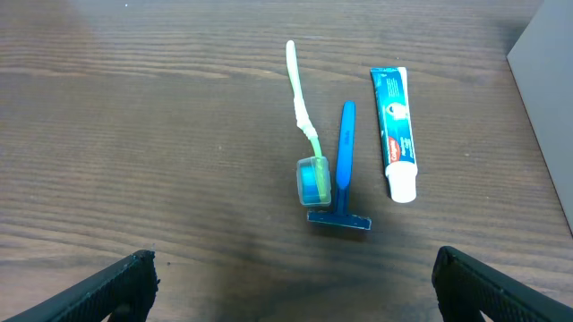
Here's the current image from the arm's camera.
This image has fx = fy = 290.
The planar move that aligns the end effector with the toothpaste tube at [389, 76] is 8.9 centimetres right and 2.7 centimetres up.
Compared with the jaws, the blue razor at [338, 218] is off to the right.
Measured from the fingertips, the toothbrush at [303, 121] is 17.1 centimetres away.
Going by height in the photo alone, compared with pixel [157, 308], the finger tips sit higher.
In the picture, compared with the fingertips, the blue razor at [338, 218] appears higher.
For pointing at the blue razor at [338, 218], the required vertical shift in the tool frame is down.
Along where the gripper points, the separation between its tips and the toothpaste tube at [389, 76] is 19.3 centimetres.
